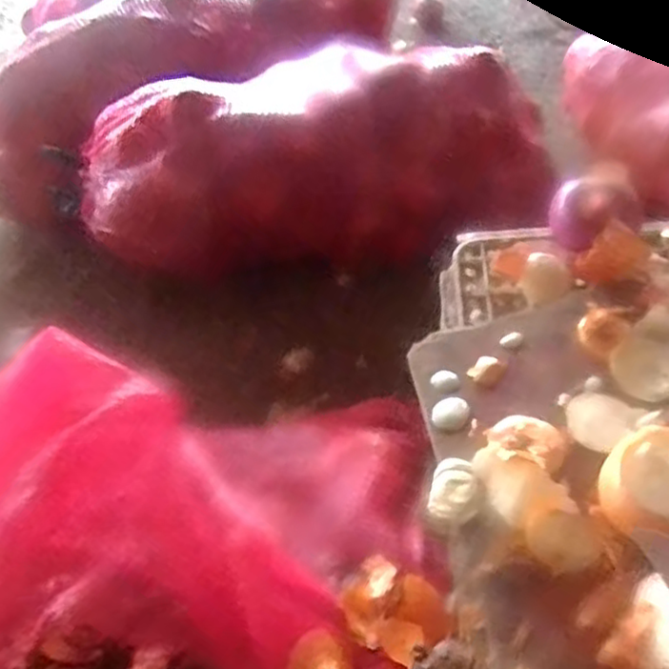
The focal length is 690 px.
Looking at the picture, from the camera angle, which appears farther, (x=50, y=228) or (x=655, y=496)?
(x=50, y=228)

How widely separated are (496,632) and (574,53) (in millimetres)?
963

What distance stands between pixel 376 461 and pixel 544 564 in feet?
0.812

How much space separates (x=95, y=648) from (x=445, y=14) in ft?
4.527

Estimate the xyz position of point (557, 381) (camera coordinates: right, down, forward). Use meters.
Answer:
(0.178, 0.038, 0.553)

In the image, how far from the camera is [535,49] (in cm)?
143.2

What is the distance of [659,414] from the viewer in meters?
0.505

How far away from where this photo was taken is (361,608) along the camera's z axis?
22.35 inches

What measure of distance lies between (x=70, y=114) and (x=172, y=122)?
1.236 feet

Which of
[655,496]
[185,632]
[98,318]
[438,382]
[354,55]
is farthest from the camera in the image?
[98,318]

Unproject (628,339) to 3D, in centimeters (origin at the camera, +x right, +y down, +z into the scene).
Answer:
(23.8, 0.4, 56.2)

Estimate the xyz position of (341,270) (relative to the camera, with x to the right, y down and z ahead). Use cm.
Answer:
(1.1, -9.6, 104.0)

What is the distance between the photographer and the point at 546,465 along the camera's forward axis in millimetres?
488

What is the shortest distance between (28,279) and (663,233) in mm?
953

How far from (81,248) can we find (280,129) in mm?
413

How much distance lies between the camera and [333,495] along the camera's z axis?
0.675 meters

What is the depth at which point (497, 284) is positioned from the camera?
2.163 ft

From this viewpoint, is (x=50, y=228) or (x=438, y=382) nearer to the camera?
(x=438, y=382)

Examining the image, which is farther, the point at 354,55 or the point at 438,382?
the point at 354,55

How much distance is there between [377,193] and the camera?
39.14 inches

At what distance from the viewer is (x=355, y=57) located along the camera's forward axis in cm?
93.3

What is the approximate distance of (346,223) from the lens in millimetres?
1015

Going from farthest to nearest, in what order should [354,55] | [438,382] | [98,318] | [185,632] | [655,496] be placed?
[98,318] → [354,55] → [185,632] → [438,382] → [655,496]
